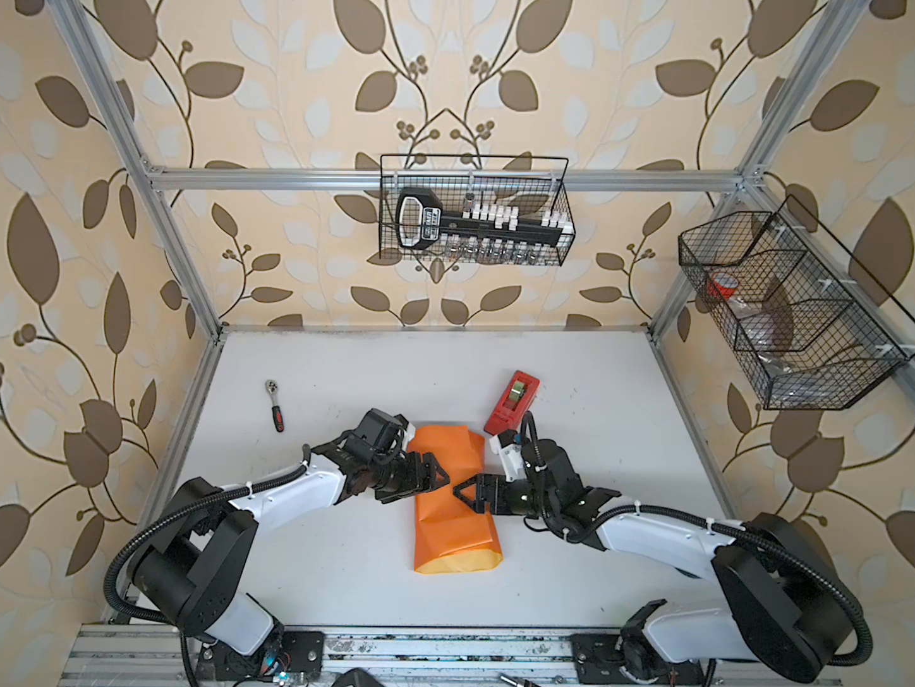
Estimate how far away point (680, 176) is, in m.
0.93
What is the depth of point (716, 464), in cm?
103.0
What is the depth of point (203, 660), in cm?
74.7
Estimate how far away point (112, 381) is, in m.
0.87
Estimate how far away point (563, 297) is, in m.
1.19
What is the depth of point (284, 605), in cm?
85.1
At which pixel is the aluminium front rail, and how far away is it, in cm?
(381, 670), 74.3 cm
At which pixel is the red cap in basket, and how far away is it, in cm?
(723, 288), 81.9 cm
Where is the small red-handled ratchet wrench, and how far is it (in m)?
(271, 386), 1.097 m
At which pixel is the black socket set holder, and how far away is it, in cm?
(421, 222), 85.7 cm
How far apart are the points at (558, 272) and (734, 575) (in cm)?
81.9
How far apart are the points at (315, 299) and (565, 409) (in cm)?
66.9
